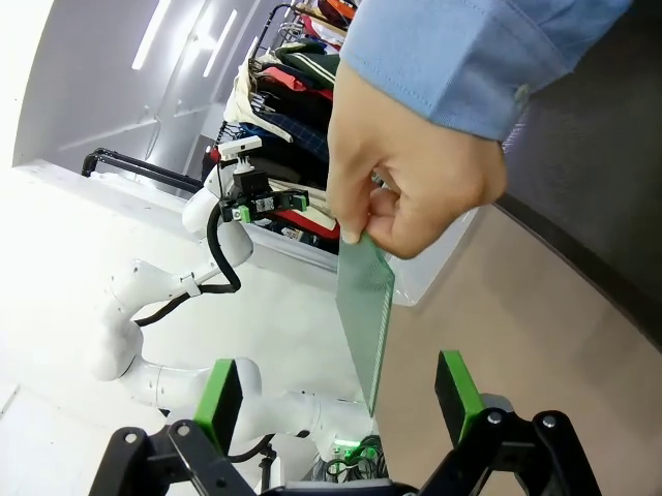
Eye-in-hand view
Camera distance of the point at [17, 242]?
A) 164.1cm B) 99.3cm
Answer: A)
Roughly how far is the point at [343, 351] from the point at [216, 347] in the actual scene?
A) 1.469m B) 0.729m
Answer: B)
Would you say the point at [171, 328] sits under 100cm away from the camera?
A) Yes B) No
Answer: B)
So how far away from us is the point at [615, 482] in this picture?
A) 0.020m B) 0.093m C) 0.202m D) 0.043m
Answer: C)
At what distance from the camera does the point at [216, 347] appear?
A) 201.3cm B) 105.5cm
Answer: A)
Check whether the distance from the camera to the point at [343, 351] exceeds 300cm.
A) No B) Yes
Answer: A)
